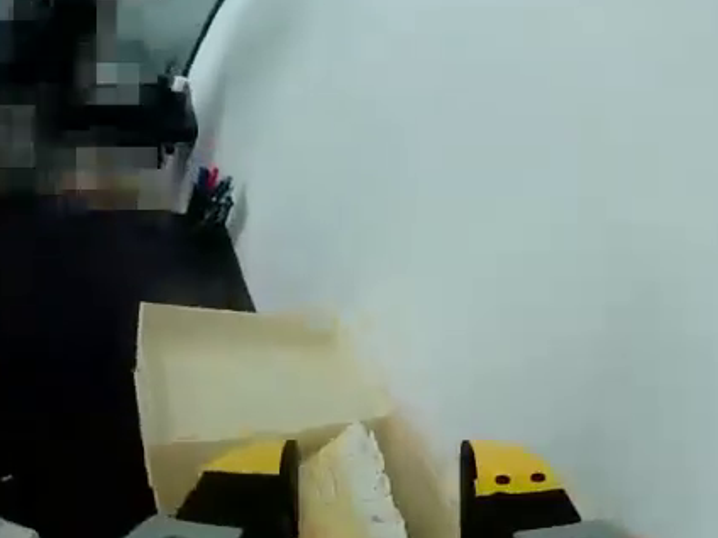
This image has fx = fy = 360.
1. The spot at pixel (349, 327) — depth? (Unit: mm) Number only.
388
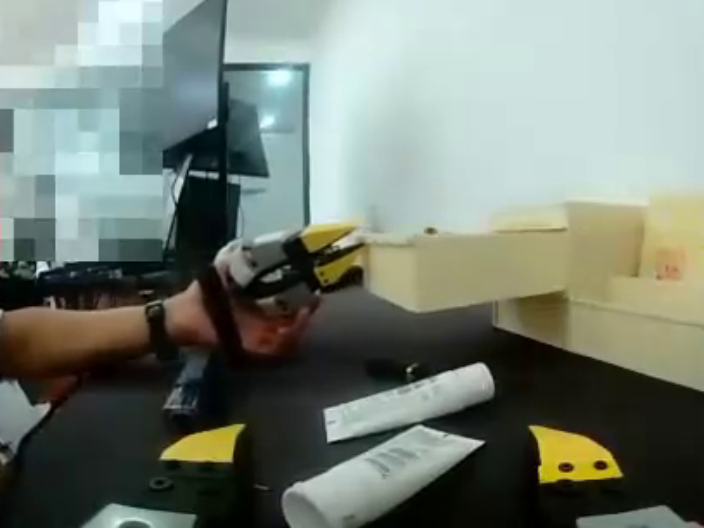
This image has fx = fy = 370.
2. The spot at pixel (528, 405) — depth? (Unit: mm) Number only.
215
